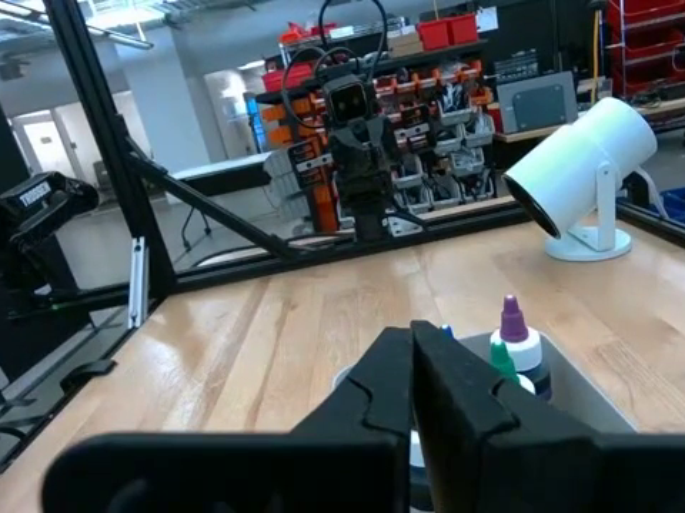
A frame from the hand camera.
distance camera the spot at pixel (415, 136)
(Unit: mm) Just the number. 2182
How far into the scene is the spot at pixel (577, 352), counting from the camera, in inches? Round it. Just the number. 15
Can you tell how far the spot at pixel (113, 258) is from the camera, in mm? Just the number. 3578
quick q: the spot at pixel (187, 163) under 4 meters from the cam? no
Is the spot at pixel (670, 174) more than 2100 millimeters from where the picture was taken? yes
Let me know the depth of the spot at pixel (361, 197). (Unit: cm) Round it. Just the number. 75
